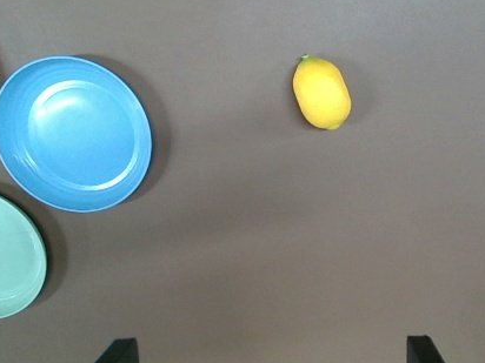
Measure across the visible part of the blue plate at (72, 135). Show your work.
Physical span: about 19.5 cm
Opposite edges: (72, 56), (72, 210)
Span in the image = 210 - 56 = 154 px
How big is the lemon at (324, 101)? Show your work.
Physical span: about 8.9 cm
Opposite edges: (307, 55), (335, 128)
Span in the image = sqrt((335 - 307)^2 + (128 - 55)^2) = 78 px
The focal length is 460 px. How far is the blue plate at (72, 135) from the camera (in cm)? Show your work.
Depth = focal length * physical span / span in the image = 460 * 19.5 / 154 = 58.2 cm
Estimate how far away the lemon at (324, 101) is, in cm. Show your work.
Depth = focal length * physical span / span in the image = 460 * 8.9 / 78 = 52.5 cm
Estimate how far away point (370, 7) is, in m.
0.538
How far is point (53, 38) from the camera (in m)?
0.558
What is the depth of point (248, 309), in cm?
64.4
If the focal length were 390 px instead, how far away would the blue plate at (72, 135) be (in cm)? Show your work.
Depth = focal length * physical span / span in the image = 390 * 19.5 / 154 = 49.4 cm
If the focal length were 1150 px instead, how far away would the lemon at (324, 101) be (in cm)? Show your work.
Depth = focal length * physical span / span in the image = 1150 * 8.9 / 78 = 131.2 cm
